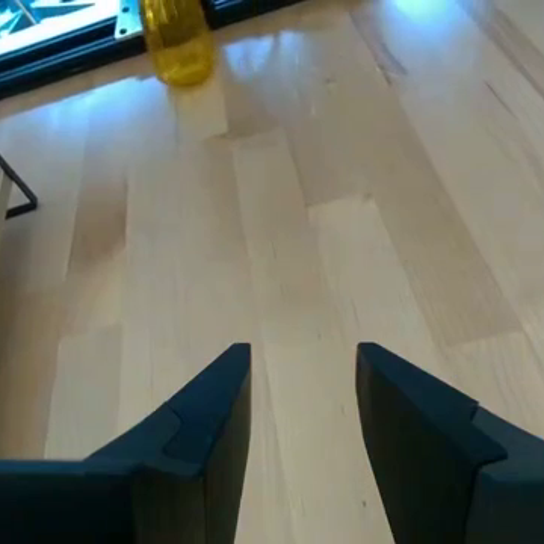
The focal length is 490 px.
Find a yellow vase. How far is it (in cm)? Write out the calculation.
Location: (173, 53)
Edges: (148, 47), (208, 32)
Span in pixels = sqrt((208 - 148)^2 + (47 - 32)^2) = 62 px
Physical span ≈ 6.4 cm
Distance from the camera = focal length * physical span / span in pixels = 490 * 6.4 / 62 = 50.6 cm
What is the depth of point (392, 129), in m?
0.375
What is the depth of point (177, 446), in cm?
6.2
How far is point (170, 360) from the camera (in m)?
0.304
